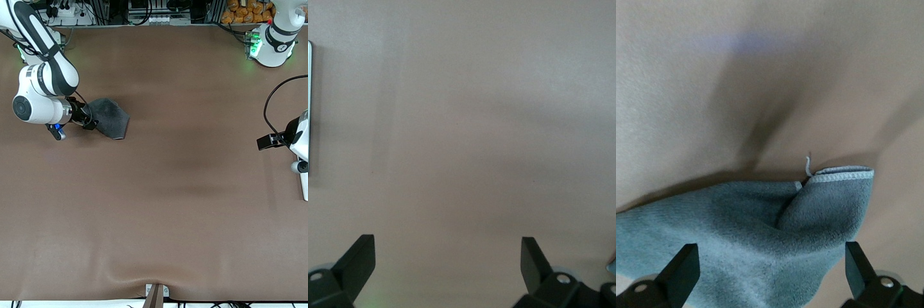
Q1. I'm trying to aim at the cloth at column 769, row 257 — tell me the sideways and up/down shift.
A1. 0.3 cm left, then 1.1 cm down.

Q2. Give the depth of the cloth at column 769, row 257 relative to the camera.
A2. Approx. 16.9 cm.

